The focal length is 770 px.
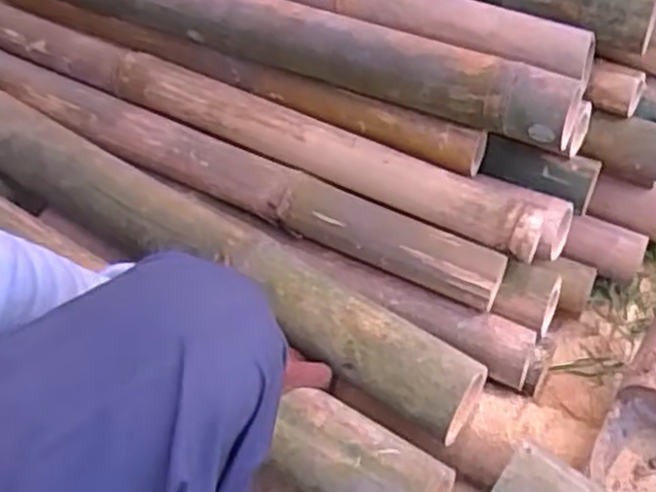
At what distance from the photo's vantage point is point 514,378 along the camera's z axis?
692mm

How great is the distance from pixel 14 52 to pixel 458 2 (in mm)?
513

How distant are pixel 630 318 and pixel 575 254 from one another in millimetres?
97

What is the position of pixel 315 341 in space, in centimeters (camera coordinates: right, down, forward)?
(-0.9, 8.0, 67.0)

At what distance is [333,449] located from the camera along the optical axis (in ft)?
2.01

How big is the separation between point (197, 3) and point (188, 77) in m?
0.08

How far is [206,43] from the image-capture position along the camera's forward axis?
0.82 meters

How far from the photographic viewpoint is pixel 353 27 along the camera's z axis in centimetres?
74.4

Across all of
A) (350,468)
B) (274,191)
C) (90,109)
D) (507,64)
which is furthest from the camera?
(90,109)

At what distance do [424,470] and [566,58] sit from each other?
0.38 metres

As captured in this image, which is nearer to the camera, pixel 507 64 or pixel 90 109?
pixel 507 64

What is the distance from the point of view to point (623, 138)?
752 millimetres

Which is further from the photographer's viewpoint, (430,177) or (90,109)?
(90,109)

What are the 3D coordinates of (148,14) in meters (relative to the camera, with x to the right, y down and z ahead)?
(-0.190, -0.250, 0.833)

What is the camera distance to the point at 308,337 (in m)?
0.67

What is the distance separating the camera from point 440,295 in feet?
2.34

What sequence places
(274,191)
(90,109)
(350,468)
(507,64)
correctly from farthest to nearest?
(90,109) > (274,191) > (507,64) > (350,468)

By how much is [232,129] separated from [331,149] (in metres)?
0.12

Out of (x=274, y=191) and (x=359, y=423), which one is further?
(x=274, y=191)

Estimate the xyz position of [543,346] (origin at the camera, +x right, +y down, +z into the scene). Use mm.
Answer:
(209, 97, 734)

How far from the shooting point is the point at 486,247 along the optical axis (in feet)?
2.26

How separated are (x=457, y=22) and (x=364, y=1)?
0.10 meters

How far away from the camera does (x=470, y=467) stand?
0.71 meters
